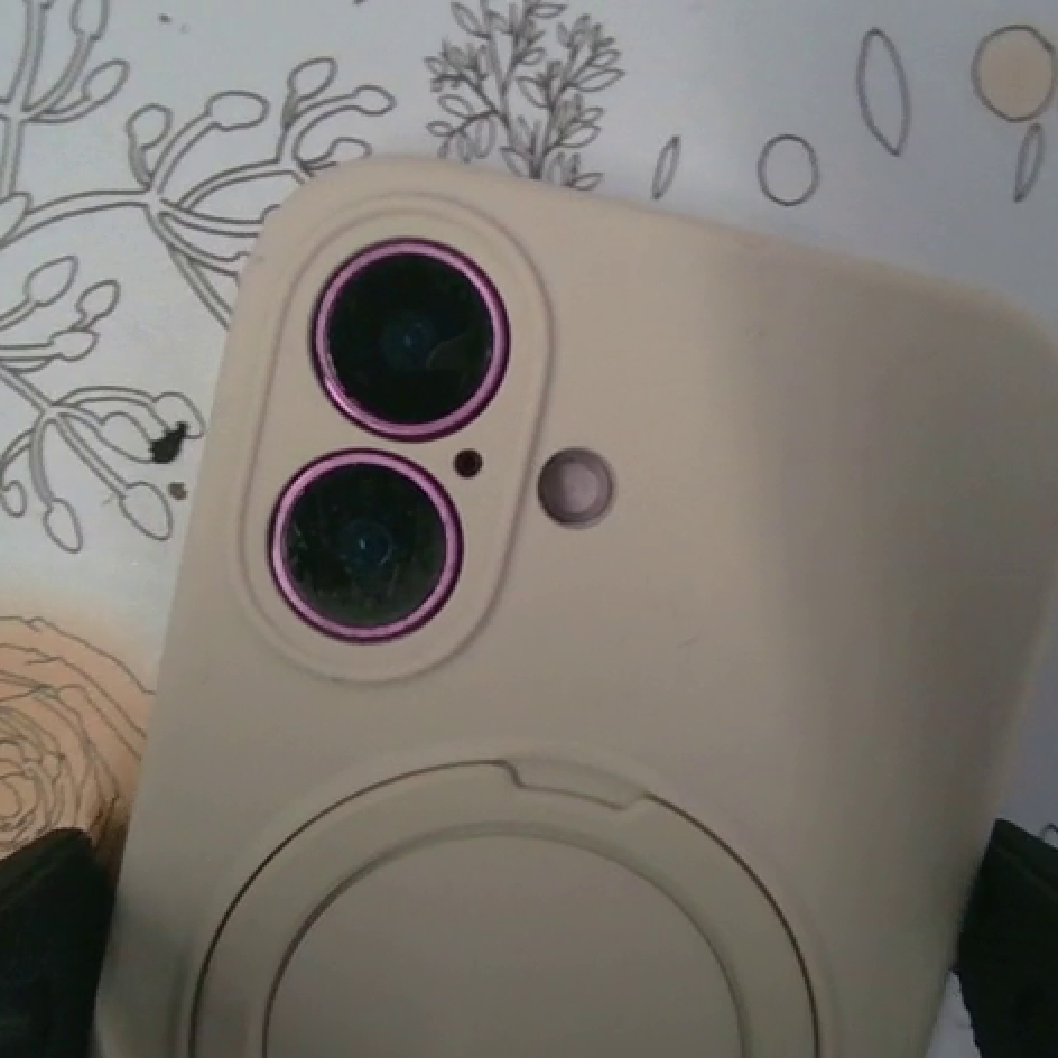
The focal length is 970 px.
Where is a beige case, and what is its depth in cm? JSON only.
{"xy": [565, 839], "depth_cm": 8.6}
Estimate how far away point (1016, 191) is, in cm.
9.0
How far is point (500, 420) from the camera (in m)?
0.085
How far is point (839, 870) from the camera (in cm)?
8.8
